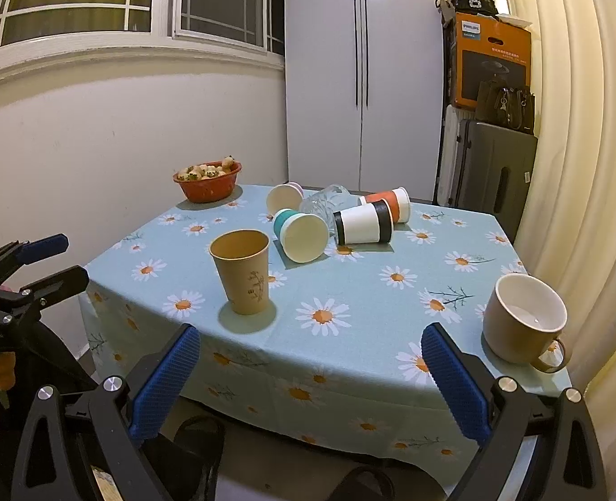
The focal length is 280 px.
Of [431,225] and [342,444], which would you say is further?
[431,225]

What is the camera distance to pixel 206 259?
43.8cm

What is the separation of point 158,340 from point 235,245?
20.3 centimetres

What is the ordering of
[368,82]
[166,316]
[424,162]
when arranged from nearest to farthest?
[166,316]
[368,82]
[424,162]

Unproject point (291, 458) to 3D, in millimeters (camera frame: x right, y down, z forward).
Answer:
(-37, 468, 492)

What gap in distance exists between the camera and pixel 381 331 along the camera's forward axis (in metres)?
0.299

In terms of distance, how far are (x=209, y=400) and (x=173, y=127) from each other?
930mm

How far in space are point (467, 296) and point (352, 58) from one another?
1.616 metres

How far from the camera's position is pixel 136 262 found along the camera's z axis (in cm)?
42.9

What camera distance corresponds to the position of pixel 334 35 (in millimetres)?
1325

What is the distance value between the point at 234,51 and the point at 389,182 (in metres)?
1.230

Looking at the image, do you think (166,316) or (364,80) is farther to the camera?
(364,80)

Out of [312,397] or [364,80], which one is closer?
[312,397]

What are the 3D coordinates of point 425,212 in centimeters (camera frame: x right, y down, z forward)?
(26.9, -8.7, 58.9)

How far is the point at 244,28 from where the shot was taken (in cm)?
114.2

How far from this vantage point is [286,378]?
0.287m

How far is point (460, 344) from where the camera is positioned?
269mm

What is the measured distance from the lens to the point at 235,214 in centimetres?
59.7

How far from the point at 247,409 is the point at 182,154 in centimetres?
95.3

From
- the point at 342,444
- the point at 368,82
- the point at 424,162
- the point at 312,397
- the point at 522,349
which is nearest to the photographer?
the point at 522,349

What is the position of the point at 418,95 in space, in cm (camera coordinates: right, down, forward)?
(66.2, -92.8, 136.8)

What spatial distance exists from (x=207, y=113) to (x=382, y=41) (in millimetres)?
1121

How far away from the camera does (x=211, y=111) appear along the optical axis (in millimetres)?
1066
